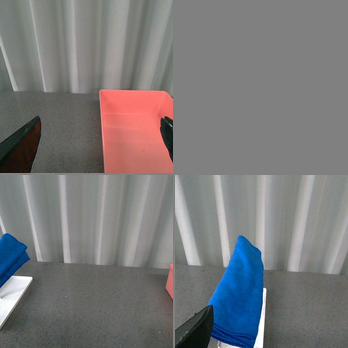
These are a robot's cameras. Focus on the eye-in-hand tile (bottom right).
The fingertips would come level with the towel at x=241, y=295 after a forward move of 17 cm.
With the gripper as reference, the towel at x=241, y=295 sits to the left.
